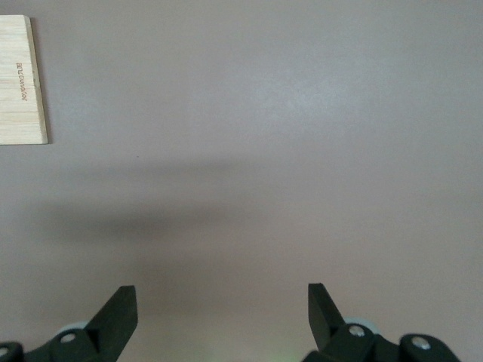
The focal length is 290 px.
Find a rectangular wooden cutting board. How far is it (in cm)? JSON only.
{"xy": [23, 121], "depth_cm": 57.8}
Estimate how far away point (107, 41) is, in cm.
55.6
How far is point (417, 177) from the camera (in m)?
0.58
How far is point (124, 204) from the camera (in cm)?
61.4
